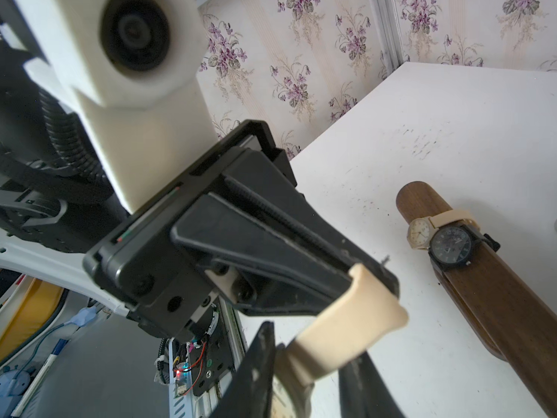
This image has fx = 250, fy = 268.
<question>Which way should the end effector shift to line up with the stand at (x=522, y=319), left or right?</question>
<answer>Right</answer>
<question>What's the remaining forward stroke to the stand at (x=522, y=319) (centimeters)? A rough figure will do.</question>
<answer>Roughly 8 cm</answer>
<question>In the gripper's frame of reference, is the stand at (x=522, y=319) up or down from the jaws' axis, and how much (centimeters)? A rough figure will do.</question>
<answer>Down by 9 cm</answer>
